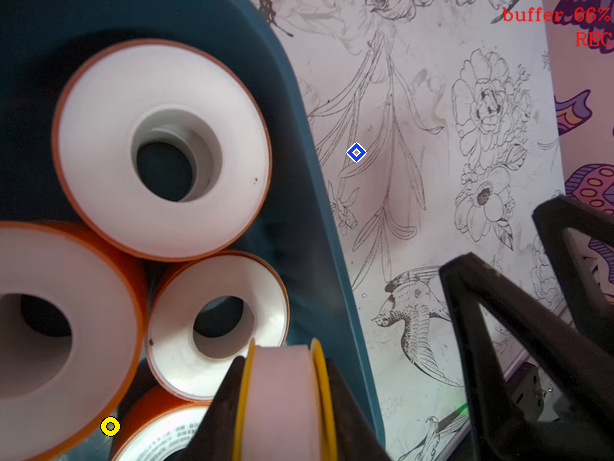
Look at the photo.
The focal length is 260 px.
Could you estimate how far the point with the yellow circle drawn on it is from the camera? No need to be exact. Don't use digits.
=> twelve centimetres
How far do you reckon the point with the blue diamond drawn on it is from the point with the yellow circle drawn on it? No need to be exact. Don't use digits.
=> twenty-one centimetres
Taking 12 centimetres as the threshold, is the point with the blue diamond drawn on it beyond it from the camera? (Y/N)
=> Y
